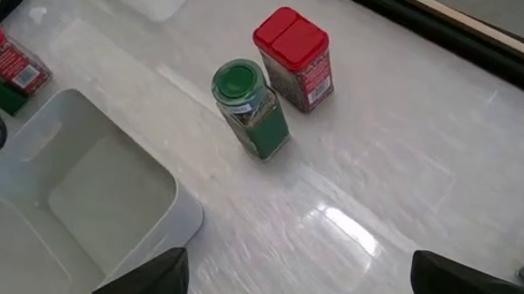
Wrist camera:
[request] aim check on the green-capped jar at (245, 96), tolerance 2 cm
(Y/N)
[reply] N
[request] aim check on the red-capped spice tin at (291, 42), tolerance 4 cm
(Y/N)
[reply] N
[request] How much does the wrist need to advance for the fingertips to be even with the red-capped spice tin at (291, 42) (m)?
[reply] Only counting the approach direction, the red-capped spice tin at (291, 42) is forward of the fingertip plane by 0.27 m.
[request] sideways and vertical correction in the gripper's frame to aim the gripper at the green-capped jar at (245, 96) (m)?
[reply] The alignment correction needed for the green-capped jar at (245, 96) in the end effector's frame is 0.03 m left and 0.03 m up.
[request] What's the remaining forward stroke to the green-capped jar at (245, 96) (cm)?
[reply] Projected onto the approach axis, the distance from the fingertips to the green-capped jar at (245, 96) comes to 22 cm.
